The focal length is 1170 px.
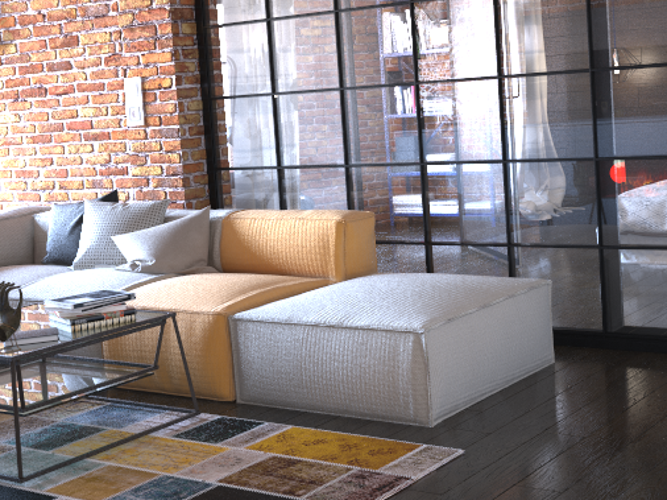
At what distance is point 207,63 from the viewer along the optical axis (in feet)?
20.1

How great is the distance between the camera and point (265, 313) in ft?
14.6

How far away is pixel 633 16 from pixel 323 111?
5.34 feet

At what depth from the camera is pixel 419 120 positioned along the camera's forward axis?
17.8ft

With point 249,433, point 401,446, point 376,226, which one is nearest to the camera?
point 401,446

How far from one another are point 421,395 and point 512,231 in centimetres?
141

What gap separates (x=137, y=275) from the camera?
5.26 metres

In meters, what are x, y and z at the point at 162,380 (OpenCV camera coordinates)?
(-0.69, 0.52, 4.72)

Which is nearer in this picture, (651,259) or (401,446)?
(401,446)

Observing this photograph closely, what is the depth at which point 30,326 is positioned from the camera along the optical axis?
13.8 feet

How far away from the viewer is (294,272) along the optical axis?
525 cm

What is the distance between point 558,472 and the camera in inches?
138

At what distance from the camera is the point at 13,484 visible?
371cm

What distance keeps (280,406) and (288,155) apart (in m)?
1.81

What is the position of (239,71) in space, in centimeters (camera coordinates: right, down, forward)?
(-49, -92, 601)

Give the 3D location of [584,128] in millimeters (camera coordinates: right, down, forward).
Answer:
(1067, -516, 4966)

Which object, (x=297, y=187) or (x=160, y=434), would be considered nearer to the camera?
(x=160, y=434)

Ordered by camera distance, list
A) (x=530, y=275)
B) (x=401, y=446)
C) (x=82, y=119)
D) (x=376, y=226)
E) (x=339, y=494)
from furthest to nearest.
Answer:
(x=82, y=119) > (x=376, y=226) > (x=530, y=275) > (x=401, y=446) > (x=339, y=494)

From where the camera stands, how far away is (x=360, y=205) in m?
5.69

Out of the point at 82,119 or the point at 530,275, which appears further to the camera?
the point at 82,119

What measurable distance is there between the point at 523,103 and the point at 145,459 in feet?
7.62

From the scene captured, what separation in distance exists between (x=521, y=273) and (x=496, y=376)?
0.92 metres

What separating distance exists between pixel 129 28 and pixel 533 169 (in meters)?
2.35
